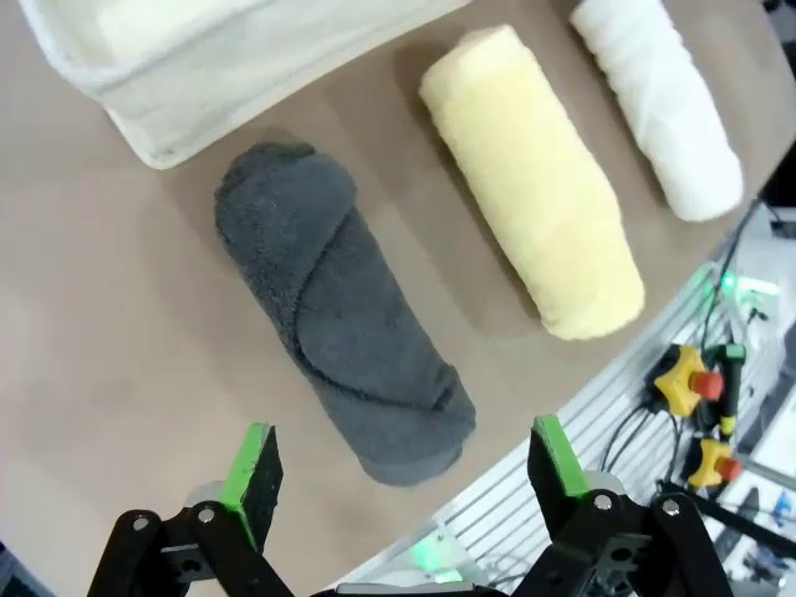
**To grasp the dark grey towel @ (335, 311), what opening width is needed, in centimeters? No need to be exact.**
Maybe 7 cm.

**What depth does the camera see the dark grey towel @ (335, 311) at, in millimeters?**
Its depth is about 224 mm.

